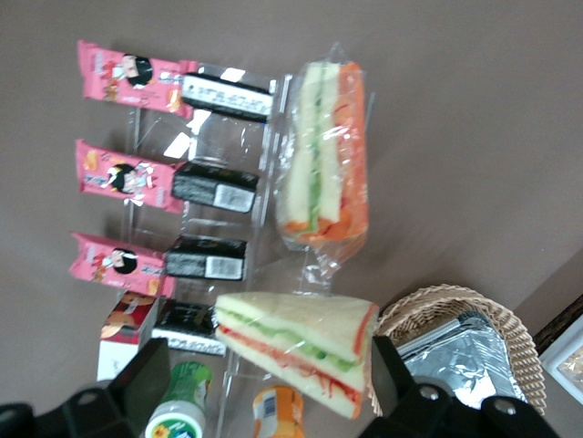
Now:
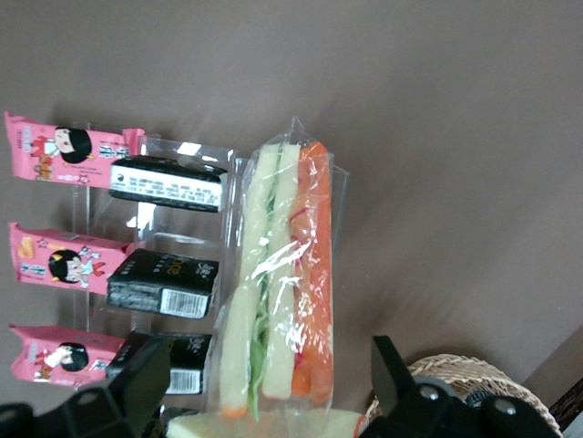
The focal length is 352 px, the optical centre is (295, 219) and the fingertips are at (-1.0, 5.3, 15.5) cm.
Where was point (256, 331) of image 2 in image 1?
[312, 180]
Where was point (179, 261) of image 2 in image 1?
[227, 169]
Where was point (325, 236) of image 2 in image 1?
[361, 125]
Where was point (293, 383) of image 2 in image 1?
[340, 216]
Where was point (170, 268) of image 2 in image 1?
[221, 172]
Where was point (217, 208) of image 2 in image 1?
[266, 117]
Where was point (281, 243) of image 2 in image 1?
[328, 126]
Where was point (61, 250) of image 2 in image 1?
[120, 164]
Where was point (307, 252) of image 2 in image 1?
[348, 132]
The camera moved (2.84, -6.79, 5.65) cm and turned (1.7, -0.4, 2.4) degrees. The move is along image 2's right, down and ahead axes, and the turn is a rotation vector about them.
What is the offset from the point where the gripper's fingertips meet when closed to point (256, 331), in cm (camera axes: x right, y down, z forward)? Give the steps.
Same point in image 1: (312, 180)
Lens distortion: small
With the camera's turn undone = (312, 180) rotated by (-1.7, 0.4, -2.4) degrees = (313, 190)
Shift in y = 190 - 331 = -141 px
Pixels from centre = 190 - 219 = -29 px
Depth = (focal length * move down - pixels from centre * move ahead) / shift = (352 * (-6.79) - (-29) * 5.65) / (-141) = (-2390.08 - (-163.85)) / (-141) = -2226.23 / (-141) = 15.8 cm
Right of the camera = (x - centre x) * depth / focal length = (256 - 295) * 15.8 / 352 = -1.8 cm
Down from the camera = (y - centre y) * depth / focal length = (331 - 219) * 15.8 / 352 = 5.0 cm
From the fingertips = (right, down, depth) - fingertips = (-1.8, 5.0, 15.8) - (-1.0, 5.3, 15.5) = (-0.8, -0.3, 0.3) cm
Is that point where the fingertips would close? yes
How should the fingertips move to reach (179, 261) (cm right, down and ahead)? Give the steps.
Same point in image 1: (227, 169)
Lens distortion: small
With the camera's turn undone = (227, 169) rotated by (-1.7, 0.4, -2.4) degrees = (228, 182)
Shift in y = 182 - 261 = -79 px
Pixels from centre = 182 - 219 = -37 px
Depth = (focal length * move down - pixels from centre * move ahead) / shift = (352 * (-6.79) - (-37) * 5.65) / (-79) = (-2390.08 - (-209.05)) / (-79) = -2181.03 / (-79) = 27.6 cm
Right of the camera = (x - centre x) * depth / focal length = (179 - 295) * 27.6 / 352 = -9.1 cm
Down from the camera = (y - centre y) * depth / focal length = (261 - 219) * 27.6 / 352 = 3.3 cm
From the fingertips = (right, down, depth) - fingertips = (-9.1, 3.3, 27.6) - (-1.0, 5.3, 15.5) = (-8.1, -2.0, 12.1) cm
Is that point where the fingertips would close? no
